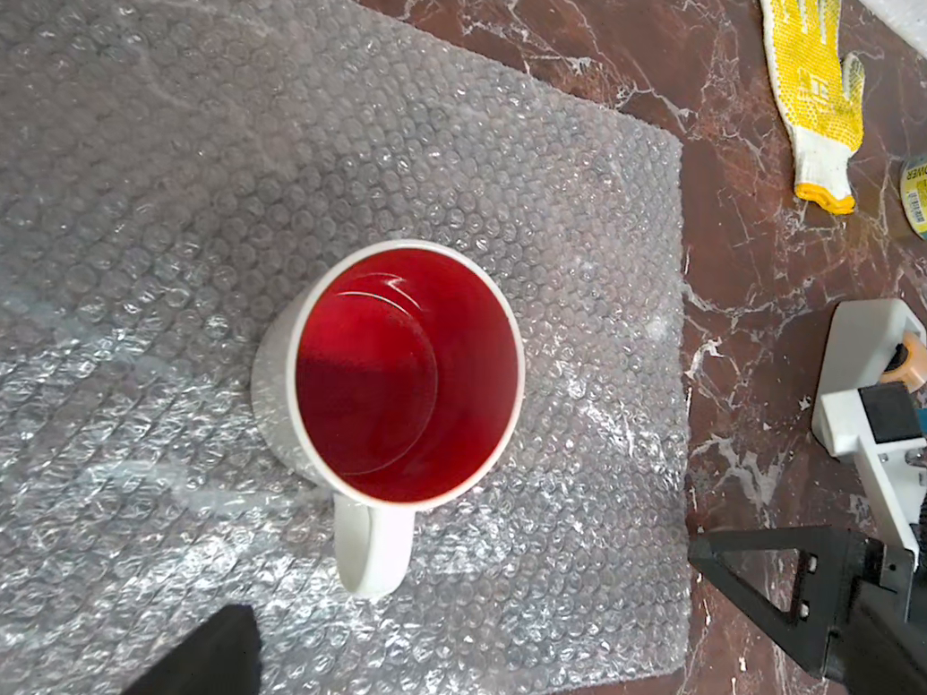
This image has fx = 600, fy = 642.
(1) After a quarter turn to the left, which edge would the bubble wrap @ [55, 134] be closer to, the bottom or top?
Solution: bottom
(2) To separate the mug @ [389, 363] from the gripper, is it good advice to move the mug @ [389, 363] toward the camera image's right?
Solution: no
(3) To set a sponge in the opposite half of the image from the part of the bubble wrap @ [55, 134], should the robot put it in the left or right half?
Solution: right
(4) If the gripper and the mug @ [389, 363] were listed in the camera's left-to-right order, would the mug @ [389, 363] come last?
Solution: no
